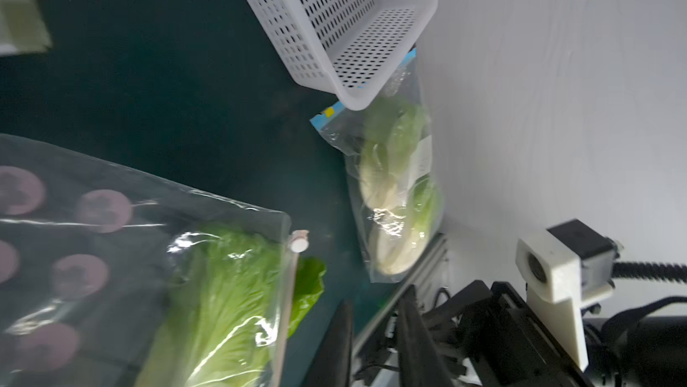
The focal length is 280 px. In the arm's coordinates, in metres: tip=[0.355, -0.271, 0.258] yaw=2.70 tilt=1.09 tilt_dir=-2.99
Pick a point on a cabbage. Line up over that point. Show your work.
Cabbage: at (202, 371)
Where the gripper would land: (119, 235)
Offset right in the picture ~ 0.028 m
Offset up in the picture ~ -0.087 m
Picture right, in the arm's axes = (cos(yaw), sin(yaw)) = (cos(2.70), sin(2.70)) = (-0.904, 0.427)
Picture up, in the arm's axes = (-sin(yaw), cos(yaw)) = (-0.427, -0.904)
Move = offset right * picture right + offset up * picture up = 0.028 * (-0.904, 0.427) + (-0.087) * (-0.427, -0.904) = (0.012, 0.091) m
New position = tip + move = (0.355, -0.271) + (0.012, 0.091) = (0.367, -0.180) m
Distance to move = sqrt(0.012**2 + 0.091**2) = 0.092 m
Lined up before the move (within 0.02 m)? 0.092 >= 0.02, so no
